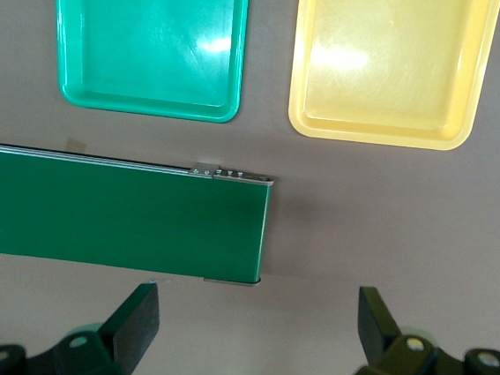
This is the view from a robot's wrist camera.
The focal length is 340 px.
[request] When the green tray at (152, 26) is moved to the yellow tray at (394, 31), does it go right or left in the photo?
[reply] right
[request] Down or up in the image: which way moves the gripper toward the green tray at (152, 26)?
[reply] up
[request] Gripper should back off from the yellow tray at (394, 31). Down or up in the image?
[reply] down
